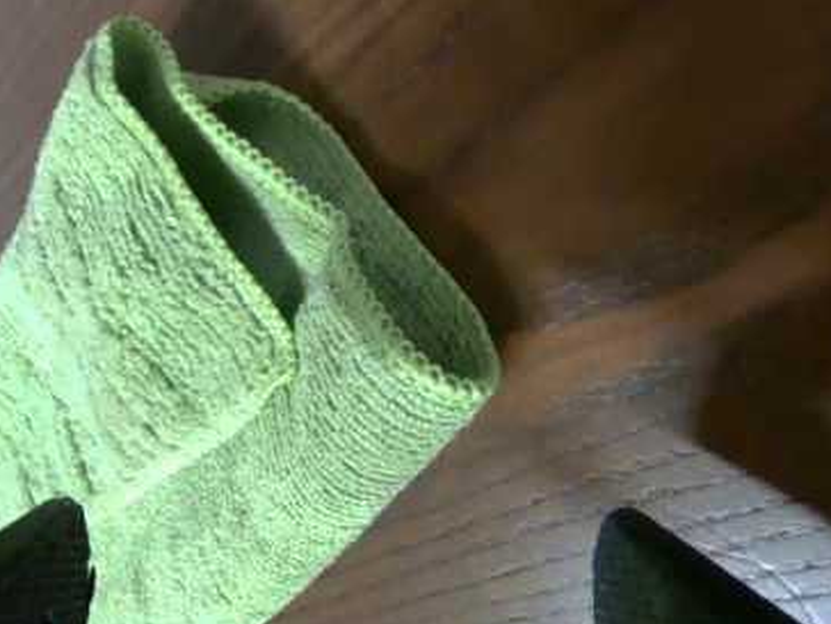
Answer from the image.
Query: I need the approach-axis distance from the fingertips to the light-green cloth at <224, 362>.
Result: 6 cm
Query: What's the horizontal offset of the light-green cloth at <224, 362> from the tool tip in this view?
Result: left: 2 cm
